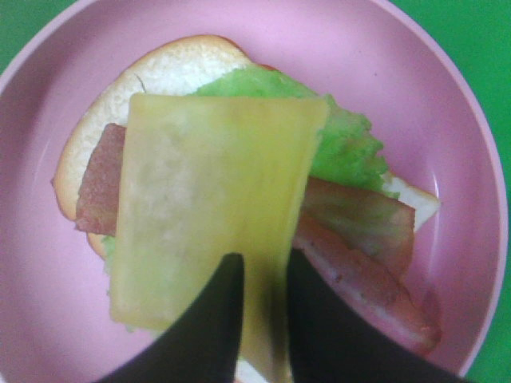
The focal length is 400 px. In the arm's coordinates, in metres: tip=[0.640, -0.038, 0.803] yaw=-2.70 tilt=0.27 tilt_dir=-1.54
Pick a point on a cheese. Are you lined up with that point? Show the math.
Cheese: pixel (207, 207)
Where the gripper would land: (255, 280)
Gap right in the image ≈ -0.014 m
Gap up in the image ≈ 0.021 m
Image right, in the arm's axes = (cos(yaw), sin(yaw)) = (cos(-2.70), sin(-2.70)) = (-0.904, -0.427)
Image up, in the arm's axes = (-sin(yaw), cos(yaw)) = (0.427, -0.904)
Move = gap right × image right + gap up × image up = -0.014 × (-0.904, -0.427) + 0.021 × (0.427, -0.904) = (0.022, -0.013) m
Target = tip + move = (0.640, -0.038) + (0.022, -0.013) = (0.662, -0.051) m
Length of the move = √(0.022² + (-0.013)²) = 0.026 m
Lined up (within 0.02 m)? 0.026 ≥ 0.02, so no
